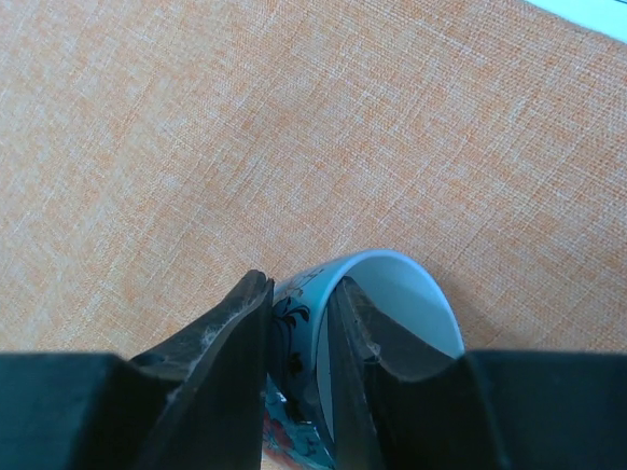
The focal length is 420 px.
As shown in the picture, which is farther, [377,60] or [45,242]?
[45,242]

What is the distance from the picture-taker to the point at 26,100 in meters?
0.318

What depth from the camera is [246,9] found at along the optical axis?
0.247 meters

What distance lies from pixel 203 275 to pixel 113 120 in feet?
0.419

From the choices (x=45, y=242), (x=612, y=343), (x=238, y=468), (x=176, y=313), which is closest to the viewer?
(x=238, y=468)

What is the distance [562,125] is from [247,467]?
0.576 ft

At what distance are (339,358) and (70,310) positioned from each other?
0.837 ft

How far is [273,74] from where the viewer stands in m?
0.238

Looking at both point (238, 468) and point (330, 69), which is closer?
point (238, 468)

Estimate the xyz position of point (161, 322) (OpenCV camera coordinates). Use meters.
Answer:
(-0.093, 0.054, 0.258)

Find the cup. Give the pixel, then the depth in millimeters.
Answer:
(408, 295), 168 millimeters

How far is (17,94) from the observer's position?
0.322m

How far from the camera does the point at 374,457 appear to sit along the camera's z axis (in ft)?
0.216

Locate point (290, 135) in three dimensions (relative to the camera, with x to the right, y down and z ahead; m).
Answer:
(-0.013, -0.055, 0.232)

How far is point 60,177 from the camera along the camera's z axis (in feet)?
0.980

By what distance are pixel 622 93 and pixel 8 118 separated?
0.397 meters

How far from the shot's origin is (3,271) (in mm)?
319

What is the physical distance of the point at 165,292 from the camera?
25.8cm
